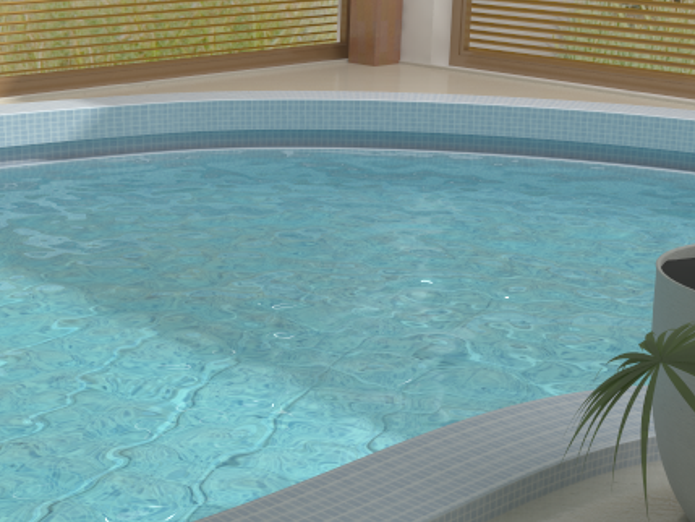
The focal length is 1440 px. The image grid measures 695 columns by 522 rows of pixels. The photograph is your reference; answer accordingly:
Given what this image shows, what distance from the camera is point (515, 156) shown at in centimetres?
952

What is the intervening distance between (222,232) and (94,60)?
32.2ft

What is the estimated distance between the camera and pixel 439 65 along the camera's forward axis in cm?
1177

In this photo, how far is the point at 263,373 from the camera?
5353mm

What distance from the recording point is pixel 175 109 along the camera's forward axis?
9295 millimetres

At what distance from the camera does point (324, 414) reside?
4987mm

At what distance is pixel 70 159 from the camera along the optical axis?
9.02m

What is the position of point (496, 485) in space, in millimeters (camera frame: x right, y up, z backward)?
(367, -560, -3654)

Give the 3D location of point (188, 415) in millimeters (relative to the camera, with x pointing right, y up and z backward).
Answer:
(-545, -532, -4910)

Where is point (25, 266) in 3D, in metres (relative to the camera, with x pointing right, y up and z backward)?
(-1.51, -0.03, -6.63)

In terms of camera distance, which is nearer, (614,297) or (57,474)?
(57,474)

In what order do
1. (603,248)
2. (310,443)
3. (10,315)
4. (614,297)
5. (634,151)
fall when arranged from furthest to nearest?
(634,151)
(603,248)
(614,297)
(10,315)
(310,443)

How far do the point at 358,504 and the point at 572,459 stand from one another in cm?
67

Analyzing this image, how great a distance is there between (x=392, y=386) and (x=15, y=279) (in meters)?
2.05

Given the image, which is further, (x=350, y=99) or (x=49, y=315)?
(x=350, y=99)

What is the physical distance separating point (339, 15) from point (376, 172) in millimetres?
3703

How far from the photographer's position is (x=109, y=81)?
10.4 meters

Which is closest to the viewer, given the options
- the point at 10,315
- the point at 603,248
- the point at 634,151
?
the point at 10,315

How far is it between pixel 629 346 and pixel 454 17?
6.31 m

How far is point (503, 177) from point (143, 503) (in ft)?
16.7

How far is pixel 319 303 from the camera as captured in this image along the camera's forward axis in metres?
6.23

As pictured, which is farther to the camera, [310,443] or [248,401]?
[248,401]

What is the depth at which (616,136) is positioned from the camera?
9.30 m
